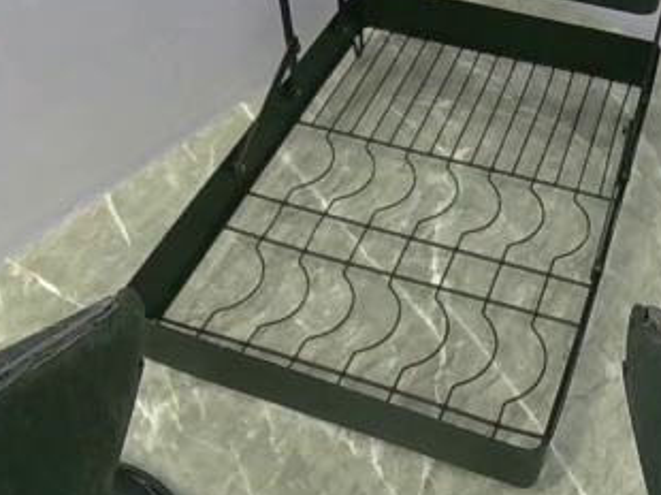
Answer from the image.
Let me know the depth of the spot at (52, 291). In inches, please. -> 25.7 in
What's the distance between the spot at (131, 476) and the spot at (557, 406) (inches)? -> 10.5 in
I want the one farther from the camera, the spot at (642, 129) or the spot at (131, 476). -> The spot at (642, 129)
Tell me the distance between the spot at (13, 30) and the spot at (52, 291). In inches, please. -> 7.6 in
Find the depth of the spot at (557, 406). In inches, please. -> 20.3 in
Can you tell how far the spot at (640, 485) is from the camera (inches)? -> 20.1 in
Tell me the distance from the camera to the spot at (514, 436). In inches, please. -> 21.2 in
